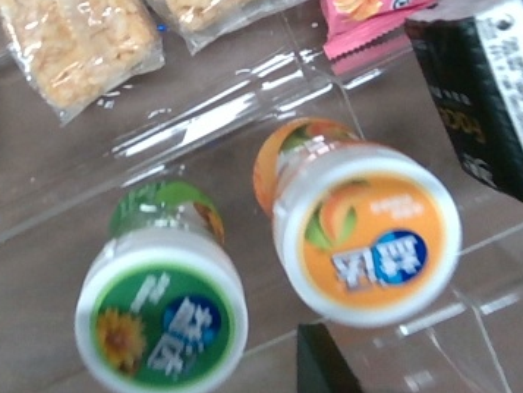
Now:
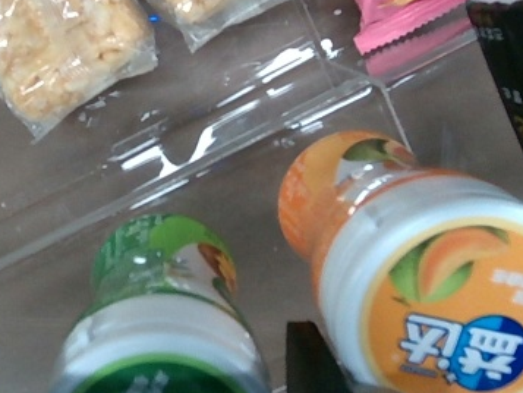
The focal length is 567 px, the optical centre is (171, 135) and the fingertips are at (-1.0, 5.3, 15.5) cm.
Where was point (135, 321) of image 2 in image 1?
[146, 240]
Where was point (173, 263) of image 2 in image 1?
[174, 213]
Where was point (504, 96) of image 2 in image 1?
[432, 92]
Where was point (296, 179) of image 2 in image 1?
[267, 150]
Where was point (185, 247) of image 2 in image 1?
[183, 202]
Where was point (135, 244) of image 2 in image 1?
[145, 200]
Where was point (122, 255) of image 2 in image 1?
[134, 209]
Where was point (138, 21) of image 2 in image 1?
[149, 28]
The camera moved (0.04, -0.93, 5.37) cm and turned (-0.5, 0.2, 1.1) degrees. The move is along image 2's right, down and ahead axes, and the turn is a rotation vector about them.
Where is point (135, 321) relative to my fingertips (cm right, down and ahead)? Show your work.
Same point in image 1: (146, 240)
Lens distortion: small
Without the rotation = (146, 240) rotated by (0.5, -0.2, -1.1) degrees = (146, 235)
Disparity in y = 235 - 321 = -86 px
Pixels from centre = 235 - 135 = 100 px
Depth = (focal length × move down - pixels from centre × move ahead) / disparity = (567 × (-0.93) - 100 × 5.37) / (-86) = (-527.31 - 537) / (-86) = -1064.31 / (-86) = 12.4 cm
Right of the camera = (x - centre x) × depth / focal length = (135 - 171) × 12.4 / 567 = -0.8 cm
Down from the camera = (y - centre y) × depth / focal length = (321 - 135) × 12.4 / 567 = 4.1 cm
From the fingertips = (right, down, depth) - fingertips = (-0.8, 4.1, 12.4) - (-1.0, 5.3, 15.5) = (0.2, -1.2, -3.1) cm
Between the fingers? maybe
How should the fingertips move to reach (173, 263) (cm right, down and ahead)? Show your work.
Same point in image 1: (174, 213)
Lens distortion: small
Without the rotation = (174, 213) rotated by (0.5, -0.2, -1.1) degrees = (173, 208)
Disparity in y = 208 - 263 = -55 px
Pixels from centre = 208 - 135 = 73 px
Depth = (focal length × move down - pixels from centre × move ahead) / disparity = (567 × (-0.93) - 73 × 5.37) / (-55) = (-527.31 - 392.01) / (-55) = -919.32 / (-55) = 16.7 cm
Right of the camera = (x - centre x) × depth / focal length = (173 - 171) × 16.7 / 567 = 0.1 cm
Down from the camera = (y - centre y) × depth / focal length = (263 - 135) × 16.7 / 567 = 3.8 cm
From the fingertips = (right, down, depth) - fingertips = (0.1, 3.8, 16.7) - (-1.0, 5.3, 15.5) = (1.1, -1.5, 1.2) cm
Between the fingers? maybe
